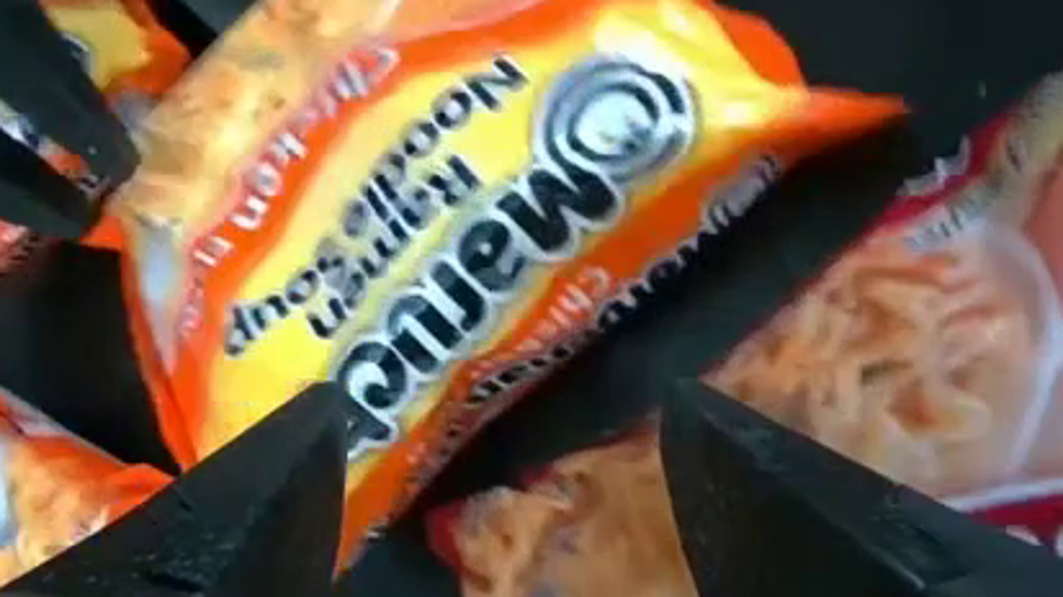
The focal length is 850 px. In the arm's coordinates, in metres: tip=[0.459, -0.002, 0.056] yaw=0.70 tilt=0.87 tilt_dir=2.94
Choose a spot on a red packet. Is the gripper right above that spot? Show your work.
Red packet: pixel (966, 340)
Going straight down, the gripper lands at: (613, 446)
Error right in the image ≈ 0.049 m
Error up in the image ≈ 0.010 m
Image right, in the arm's axes = (cos(yaw), sin(yaw)) = (cos(0.70), sin(0.70)) = (0.765, 0.644)
Image up, in the arm's axes = (-sin(yaw), cos(yaw)) = (-0.644, 0.765)
Move = error right × image right + error up × image up = 0.049 × (0.765, 0.644) + 0.010 × (-0.644, 0.765) = (0.031, 0.039) m
New position = tip + move = (0.459, -0.002) + (0.031, 0.039) = (0.490, 0.037) m
Length of the move = √(0.031² + 0.039²) = 0.050 m
Lined up (within 0.02 m)? 0.050 ≥ 0.02, so no
